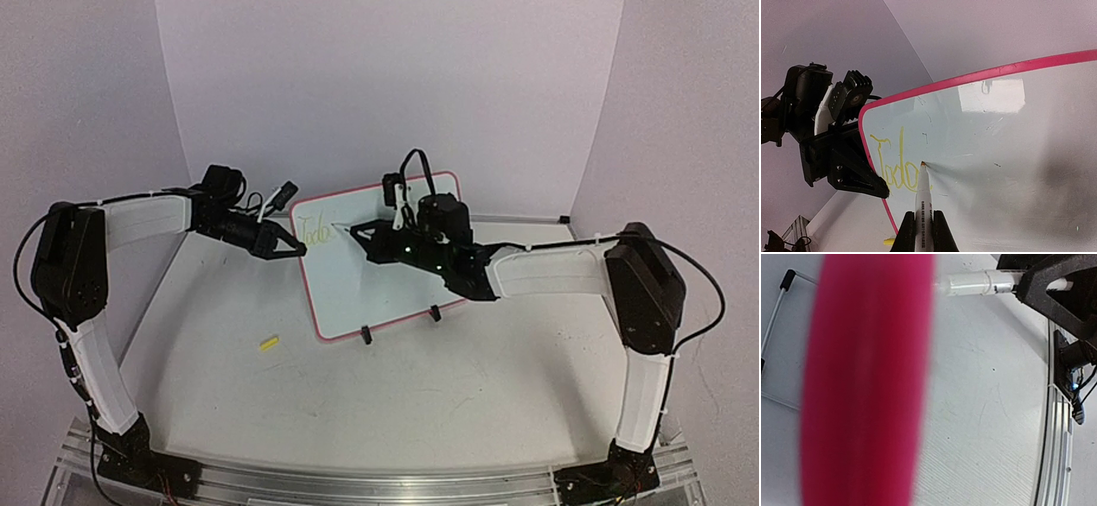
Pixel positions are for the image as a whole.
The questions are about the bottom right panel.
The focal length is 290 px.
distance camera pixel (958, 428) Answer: Seen from the camera, pixel (958, 428) lies at a depth of 39.2 centimeters.
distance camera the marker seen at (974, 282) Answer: Seen from the camera, the marker seen at (974, 282) lies at a depth of 10.8 centimeters.
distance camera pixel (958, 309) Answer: Seen from the camera, pixel (958, 309) lies at a depth of 50.0 centimeters.
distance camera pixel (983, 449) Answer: Seen from the camera, pixel (983, 449) lies at a depth of 40.9 centimeters.
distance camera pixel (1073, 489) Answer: Seen from the camera, pixel (1073, 489) lies at a depth of 54.3 centimeters.
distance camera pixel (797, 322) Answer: Seen from the camera, pixel (797, 322) lies at a depth of 29.4 centimeters.
